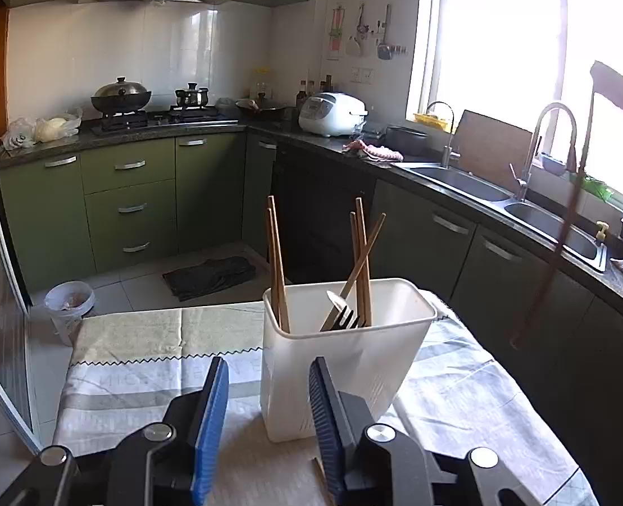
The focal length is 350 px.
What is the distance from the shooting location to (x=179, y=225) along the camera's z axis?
176.8 cm

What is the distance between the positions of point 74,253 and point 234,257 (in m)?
0.922

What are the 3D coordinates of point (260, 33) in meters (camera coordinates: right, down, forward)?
(-0.302, -1.561, 2.079)

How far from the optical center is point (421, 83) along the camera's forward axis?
160.9 cm

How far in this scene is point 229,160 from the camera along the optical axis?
177.8 centimetres

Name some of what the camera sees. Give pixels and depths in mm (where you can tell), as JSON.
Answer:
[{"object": "bright window", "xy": [551, 57]}, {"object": "double sink", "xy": [512, 208]}, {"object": "white utensil holder", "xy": [344, 360], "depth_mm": 269}]

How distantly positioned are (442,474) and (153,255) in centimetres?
188.9

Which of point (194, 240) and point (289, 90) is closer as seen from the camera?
point (194, 240)

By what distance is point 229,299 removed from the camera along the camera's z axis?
66.48 inches

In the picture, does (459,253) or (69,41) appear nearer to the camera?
(459,253)

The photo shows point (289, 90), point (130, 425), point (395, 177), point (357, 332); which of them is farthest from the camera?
point (289, 90)

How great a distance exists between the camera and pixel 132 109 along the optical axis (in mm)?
1505

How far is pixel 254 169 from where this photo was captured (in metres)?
1.785

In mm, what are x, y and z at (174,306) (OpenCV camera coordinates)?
(-665, 256, 1584)

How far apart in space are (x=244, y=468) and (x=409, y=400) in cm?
21.9

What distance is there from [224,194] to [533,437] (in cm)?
180.1

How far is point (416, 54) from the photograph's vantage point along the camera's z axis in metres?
1.506

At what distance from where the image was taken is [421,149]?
152.5cm
